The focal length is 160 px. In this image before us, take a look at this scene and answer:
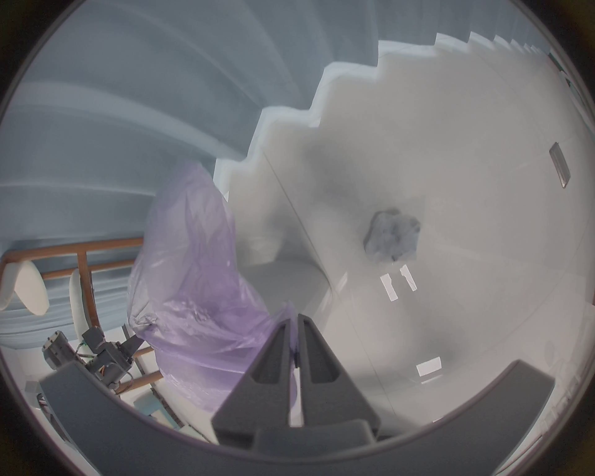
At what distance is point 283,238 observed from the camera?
1.266ft

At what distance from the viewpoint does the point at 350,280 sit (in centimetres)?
32.9

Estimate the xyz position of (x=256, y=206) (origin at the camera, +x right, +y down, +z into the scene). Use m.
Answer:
(-0.106, -0.087, 0.411)

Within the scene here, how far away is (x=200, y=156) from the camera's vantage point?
0.370 metres

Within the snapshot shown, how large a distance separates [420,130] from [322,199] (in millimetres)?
268

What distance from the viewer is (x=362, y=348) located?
32.0 cm

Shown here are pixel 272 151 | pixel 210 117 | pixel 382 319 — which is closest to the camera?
pixel 210 117

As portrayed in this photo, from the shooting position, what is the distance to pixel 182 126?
8.08 inches

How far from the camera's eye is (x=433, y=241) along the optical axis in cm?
25.7

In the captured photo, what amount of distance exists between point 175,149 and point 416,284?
62.4 centimetres

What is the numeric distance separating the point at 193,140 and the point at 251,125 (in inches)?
5.83

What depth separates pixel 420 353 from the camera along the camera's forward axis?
0.857 ft

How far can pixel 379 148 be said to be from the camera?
0.283 m

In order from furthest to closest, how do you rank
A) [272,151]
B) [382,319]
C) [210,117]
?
[272,151] → [382,319] → [210,117]

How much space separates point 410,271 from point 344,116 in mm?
369

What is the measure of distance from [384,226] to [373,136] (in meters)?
0.196

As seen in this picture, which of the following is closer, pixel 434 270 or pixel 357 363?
pixel 434 270

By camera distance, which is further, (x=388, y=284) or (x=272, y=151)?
(x=272, y=151)

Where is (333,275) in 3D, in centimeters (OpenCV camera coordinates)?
(8.2, 7.8, 34.2)

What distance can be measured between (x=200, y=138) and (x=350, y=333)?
53.4cm

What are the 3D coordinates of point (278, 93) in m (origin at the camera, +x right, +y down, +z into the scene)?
(-0.039, -0.313, 0.267)

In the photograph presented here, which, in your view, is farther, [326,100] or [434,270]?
[326,100]

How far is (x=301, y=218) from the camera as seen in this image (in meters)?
0.364
